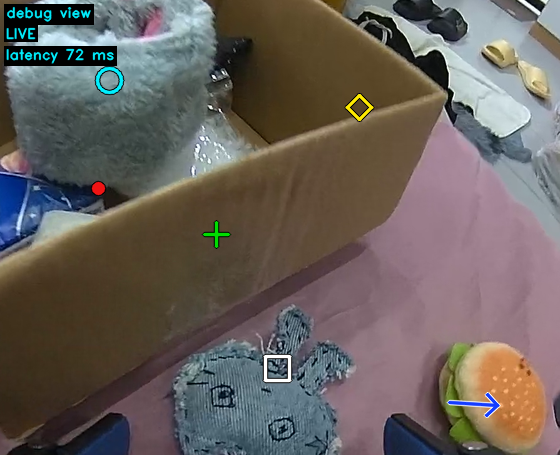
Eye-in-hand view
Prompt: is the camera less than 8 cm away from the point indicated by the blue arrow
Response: no

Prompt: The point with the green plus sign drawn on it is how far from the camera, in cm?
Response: approximately 12.8 cm

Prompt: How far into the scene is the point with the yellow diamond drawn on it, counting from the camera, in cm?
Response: approximately 20.7 cm

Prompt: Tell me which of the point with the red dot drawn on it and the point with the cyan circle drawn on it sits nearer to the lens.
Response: the point with the cyan circle drawn on it

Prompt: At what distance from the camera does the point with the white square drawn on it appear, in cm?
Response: approximately 16.9 cm

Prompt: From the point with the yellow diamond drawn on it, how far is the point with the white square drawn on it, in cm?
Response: approximately 12.0 cm

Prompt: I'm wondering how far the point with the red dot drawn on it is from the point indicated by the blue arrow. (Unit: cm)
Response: approximately 19.0 cm

